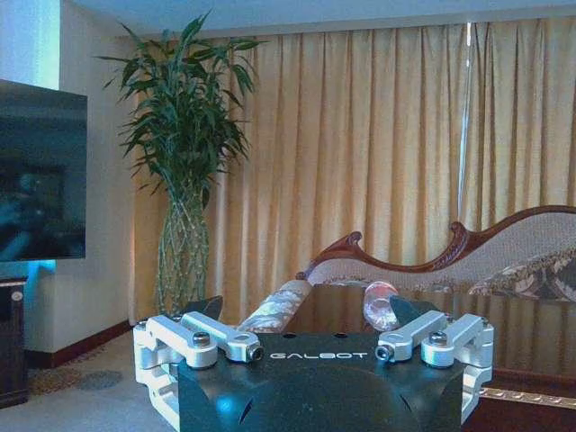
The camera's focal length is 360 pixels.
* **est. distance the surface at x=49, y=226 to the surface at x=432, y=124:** 2.49 metres
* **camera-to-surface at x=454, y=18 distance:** 2.37 metres
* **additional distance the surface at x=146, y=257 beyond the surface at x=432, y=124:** 0.39 metres
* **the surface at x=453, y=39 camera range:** 2.46 metres
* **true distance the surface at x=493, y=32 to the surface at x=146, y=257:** 3.07 metres
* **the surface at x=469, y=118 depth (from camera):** 2.44 metres
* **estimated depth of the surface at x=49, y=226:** 1.92 metres
